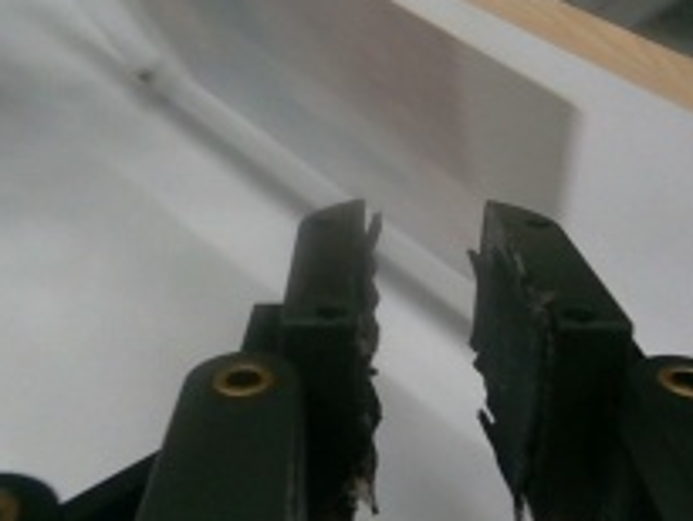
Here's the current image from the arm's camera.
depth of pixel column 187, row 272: 11.7 inches
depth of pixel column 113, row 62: 15.4 inches
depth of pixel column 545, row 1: 19.1 inches
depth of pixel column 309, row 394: 3.1 inches
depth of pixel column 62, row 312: 11.0 inches
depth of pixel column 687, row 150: 14.2 inches
